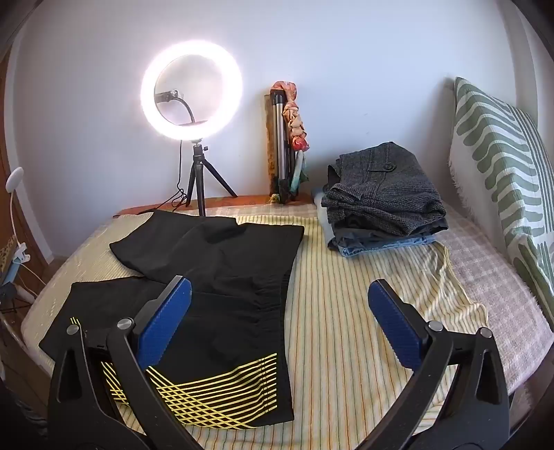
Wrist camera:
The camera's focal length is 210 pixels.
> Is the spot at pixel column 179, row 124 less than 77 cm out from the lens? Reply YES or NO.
YES.
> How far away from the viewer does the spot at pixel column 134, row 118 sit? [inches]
Approx. 19.7 in.
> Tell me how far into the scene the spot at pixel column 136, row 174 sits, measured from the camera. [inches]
Approx. 23.8 in.
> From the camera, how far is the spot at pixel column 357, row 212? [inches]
Approx. 12.7 in.
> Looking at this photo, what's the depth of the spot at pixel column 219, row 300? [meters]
Approx. 0.273 m.
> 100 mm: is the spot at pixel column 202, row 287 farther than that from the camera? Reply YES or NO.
YES.
